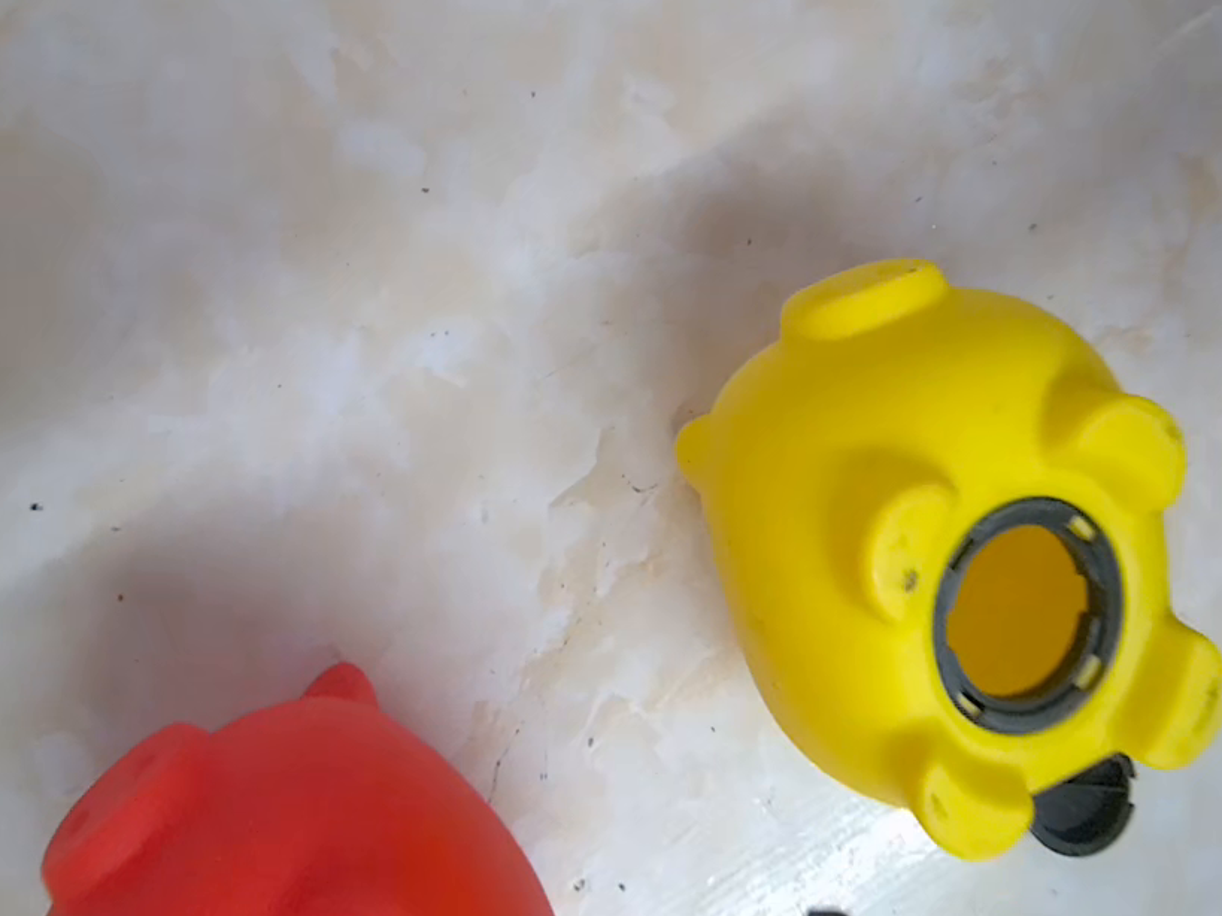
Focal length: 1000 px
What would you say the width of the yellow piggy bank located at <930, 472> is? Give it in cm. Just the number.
9.6

